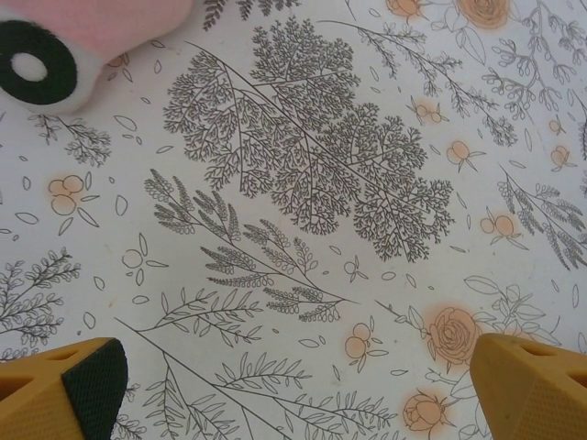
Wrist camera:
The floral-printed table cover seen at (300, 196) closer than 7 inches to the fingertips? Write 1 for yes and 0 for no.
1

